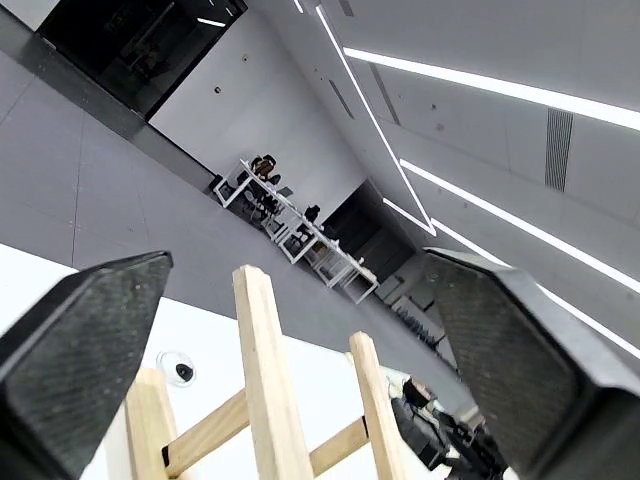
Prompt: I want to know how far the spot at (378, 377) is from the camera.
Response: around 24.7 cm

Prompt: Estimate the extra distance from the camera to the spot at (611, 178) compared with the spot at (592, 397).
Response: around 195.1 cm

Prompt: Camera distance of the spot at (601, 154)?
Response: around 191.9 cm

